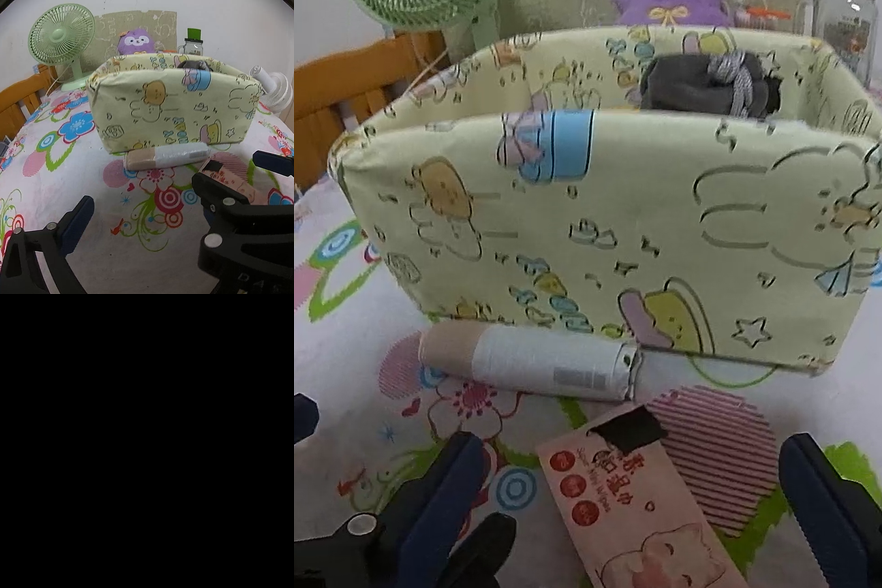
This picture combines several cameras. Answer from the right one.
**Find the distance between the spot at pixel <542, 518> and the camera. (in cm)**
12.5 cm

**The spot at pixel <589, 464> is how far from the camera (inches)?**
5.1 in

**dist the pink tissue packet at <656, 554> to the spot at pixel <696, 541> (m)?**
0.012 m

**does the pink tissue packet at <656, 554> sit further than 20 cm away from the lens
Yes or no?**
no

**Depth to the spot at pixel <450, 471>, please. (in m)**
0.087 m

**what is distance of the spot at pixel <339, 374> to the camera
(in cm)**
18.6 cm

